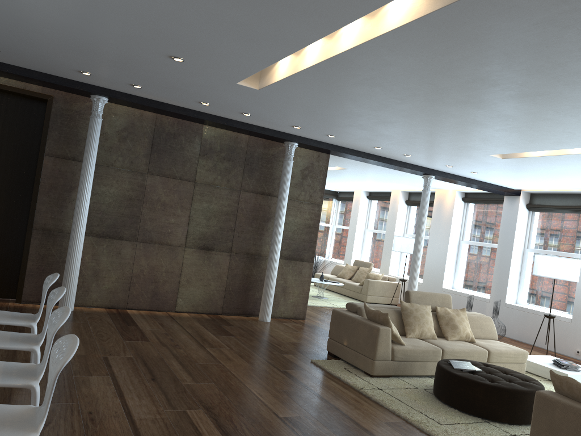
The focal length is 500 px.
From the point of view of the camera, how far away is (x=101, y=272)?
7148 mm

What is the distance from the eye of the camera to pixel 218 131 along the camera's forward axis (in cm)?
782

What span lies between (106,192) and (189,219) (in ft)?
4.15

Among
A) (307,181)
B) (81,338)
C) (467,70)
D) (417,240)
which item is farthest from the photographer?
(417,240)

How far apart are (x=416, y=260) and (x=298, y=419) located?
229 inches

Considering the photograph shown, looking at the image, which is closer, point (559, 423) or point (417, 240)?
point (559, 423)

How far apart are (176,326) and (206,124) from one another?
3.01 meters

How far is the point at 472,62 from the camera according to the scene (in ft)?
12.7

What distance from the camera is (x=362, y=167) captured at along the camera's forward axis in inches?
412

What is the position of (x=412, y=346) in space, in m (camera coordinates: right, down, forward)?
(1.43, 1.50, 5.90)

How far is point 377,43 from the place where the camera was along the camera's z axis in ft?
12.4

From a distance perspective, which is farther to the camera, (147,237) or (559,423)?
(147,237)

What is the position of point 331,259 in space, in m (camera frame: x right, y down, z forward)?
(1.37, 1.41, 17.01)

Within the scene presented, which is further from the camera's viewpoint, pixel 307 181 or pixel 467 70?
pixel 307 181

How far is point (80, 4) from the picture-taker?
3881 mm

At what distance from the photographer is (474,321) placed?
710 centimetres

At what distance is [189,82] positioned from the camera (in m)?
5.70

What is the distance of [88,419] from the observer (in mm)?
3509

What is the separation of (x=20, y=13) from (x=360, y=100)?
3.30 m

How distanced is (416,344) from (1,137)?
598 cm

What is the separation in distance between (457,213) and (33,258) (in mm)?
9136

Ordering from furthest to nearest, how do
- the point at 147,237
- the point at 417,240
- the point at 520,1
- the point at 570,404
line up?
the point at 417,240 → the point at 147,237 → the point at 570,404 → the point at 520,1

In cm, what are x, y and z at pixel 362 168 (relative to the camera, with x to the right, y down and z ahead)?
(151, -104, 1055)
